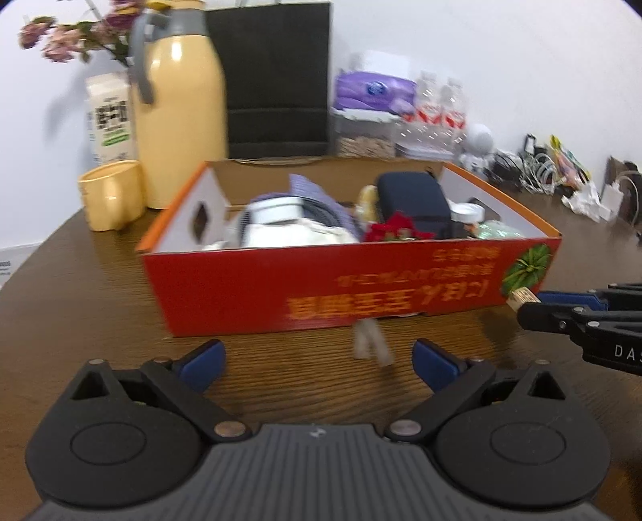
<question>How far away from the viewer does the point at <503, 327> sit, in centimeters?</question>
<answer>21.0 cm.</answer>
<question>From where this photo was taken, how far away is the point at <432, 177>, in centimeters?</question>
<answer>28.8 cm.</answer>
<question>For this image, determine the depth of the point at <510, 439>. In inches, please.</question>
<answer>1.9 in.</answer>
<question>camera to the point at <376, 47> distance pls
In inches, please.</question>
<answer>19.4 in.</answer>
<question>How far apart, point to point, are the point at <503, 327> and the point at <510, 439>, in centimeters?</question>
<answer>19.7 cm.</answer>
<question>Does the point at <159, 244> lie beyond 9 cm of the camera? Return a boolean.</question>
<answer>True</answer>
